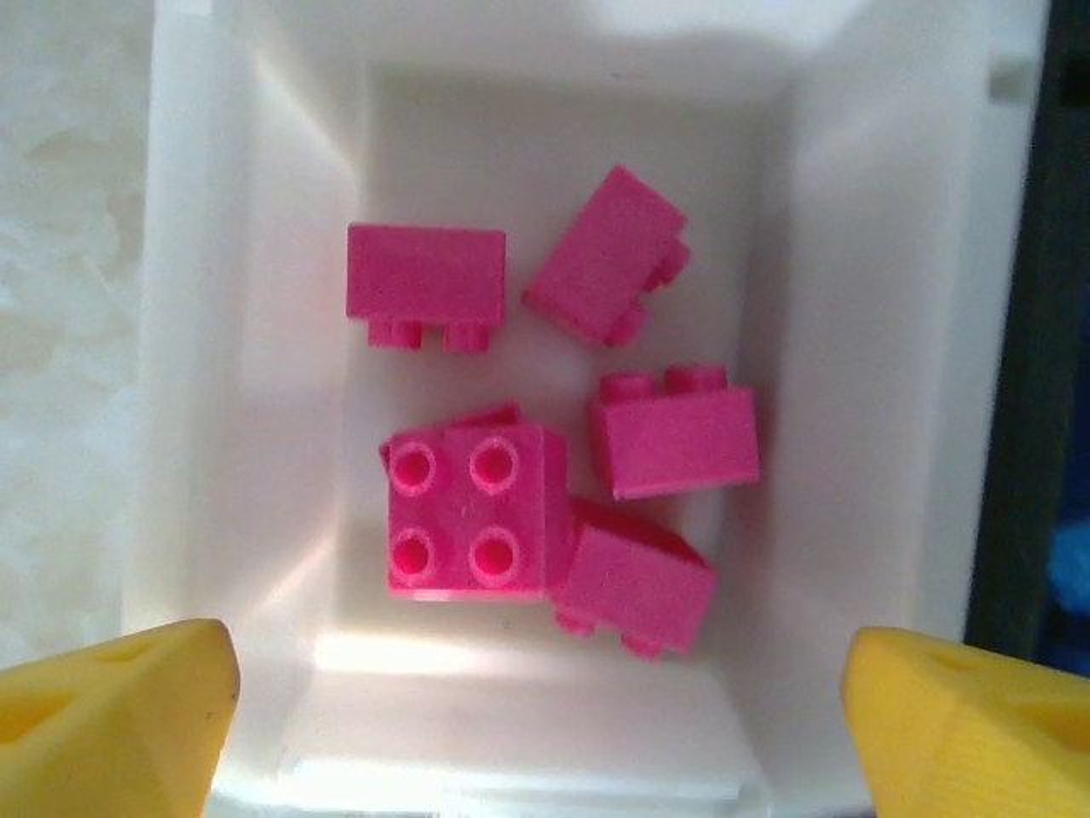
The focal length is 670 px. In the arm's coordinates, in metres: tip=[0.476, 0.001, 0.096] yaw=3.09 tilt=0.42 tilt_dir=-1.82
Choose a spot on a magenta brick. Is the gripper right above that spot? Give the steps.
Magenta brick: pixel (479, 493)
Spot straight below the gripper: (524, 596)
Error right in the picture ≈ -0.008 m
Error up in the picture ≈ 0.019 m
Picture right, in the arm's axes = (cos(yaw), sin(yaw)) = (cos(3.09), sin(3.09)) = (-0.999, 0.052)
Picture up, in the arm's axes = (-sin(yaw), cos(yaw)) = (-0.052, -0.999)
Move = error right × picture right + error up × picture up = -0.008 × (-0.999, 0.052) + 0.019 × (-0.052, -0.999) = (0.007, -0.019) m
Target = tip + move = (0.476, 0.001) + (0.007, -0.019) = (0.483, -0.018) m
Distance to move = √(0.007² + (-0.019)²) = 0.02025 m
Lined up (within 0.02 m)? 0.02025 ≥ 0.02, so no
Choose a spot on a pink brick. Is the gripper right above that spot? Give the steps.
Pink brick: pixel (619, 251)
Spot straight below the gripper: (524, 596)
Error right in the picture ≈ 0.021 m
Error up in the picture ≈ 0.066 m
Picture right, in the arm's axes = (cos(yaw), sin(yaw)) = (cos(3.09), sin(3.09)) = (-0.999, 0.052)
Picture up, in the arm's axes = (-sin(yaw), cos(yaw)) = (-0.052, -0.999)
Move = error right × picture right + error up × picture up = 0.021 × (-0.999, 0.052) + 0.066 × (-0.052, -0.999) = (-0.024, -0.065) m
Target = tip + move = (0.476, 0.001) + (-0.024, -0.065) = (0.452, -0.064) m
Distance to move = √((-0.024)² + (-0.065)²) = 0.069 m
Lined up (within 0.02 m)? 0.069 ≥ 0.02, so no
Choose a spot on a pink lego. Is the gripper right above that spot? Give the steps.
Pink lego: pixel (414, 276)
Spot straight below the gripper: (524, 596)
Error right in the picture ≈ -0.021 m
Error up in the picture ≈ 0.060 m
Picture right, in the arm's axes = (cos(yaw), sin(yaw)) = (cos(3.09), sin(3.09)) = (-0.999, 0.052)
Picture up, in the arm's axes = (-sin(yaw), cos(yaw)) = (-0.052, -0.999)
Move = error right × picture right + error up × picture up = -0.021 × (-0.999, 0.052) + 0.060 × (-0.052, -0.999) = (0.018, -0.061) m
Target = tip + move = (0.476, 0.001) + (0.018, -0.061) = (0.494, -0.060) m
Distance to move = √(0.018² + (-0.061)²) = 0.064 m
Lined up (within 0.02 m)? 0.064 ≥ 0.02, so no
